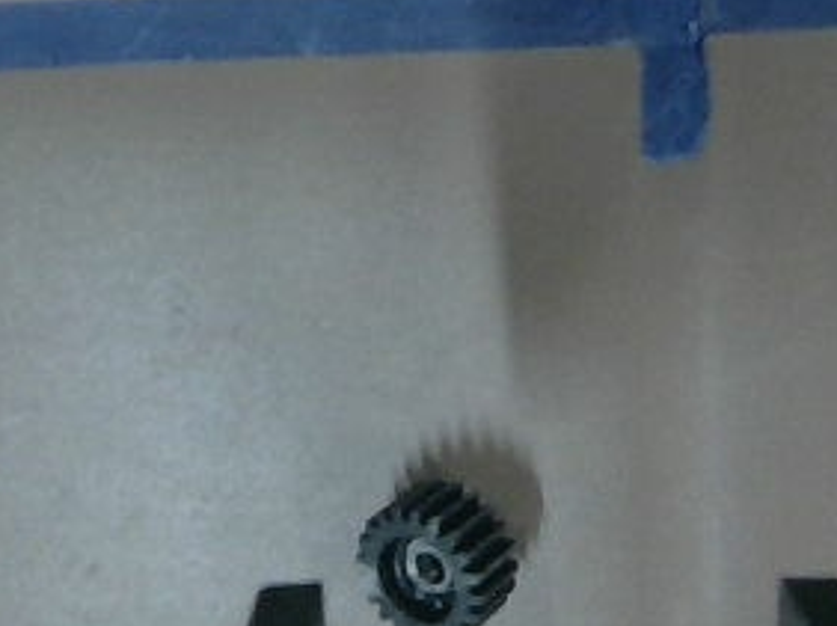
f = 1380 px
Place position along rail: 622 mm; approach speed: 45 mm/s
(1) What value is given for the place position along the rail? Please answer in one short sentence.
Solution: The place position along the rail is given as 622 mm.
(2) From this photo, how wide is the small black bearing gear at (x=446, y=568) in centimetres?
Solution: 2.3
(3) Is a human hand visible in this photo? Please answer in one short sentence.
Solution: No, a human hand is not visible in this photo.
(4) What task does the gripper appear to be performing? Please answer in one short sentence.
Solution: The gripper appears to be positioned to pick up a small dark gear.
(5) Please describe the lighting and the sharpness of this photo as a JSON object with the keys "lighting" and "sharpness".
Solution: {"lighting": "dim, with visible shadows", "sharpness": "soft and slightly blurry"}
